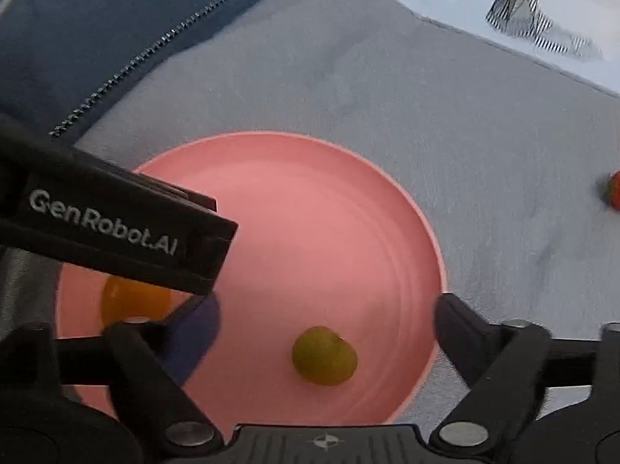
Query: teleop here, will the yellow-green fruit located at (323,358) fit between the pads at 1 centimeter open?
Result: no
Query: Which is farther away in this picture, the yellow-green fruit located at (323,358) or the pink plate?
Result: Probably the pink plate.
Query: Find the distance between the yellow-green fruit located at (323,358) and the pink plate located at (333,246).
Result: My estimate is 7.0 centimeters.
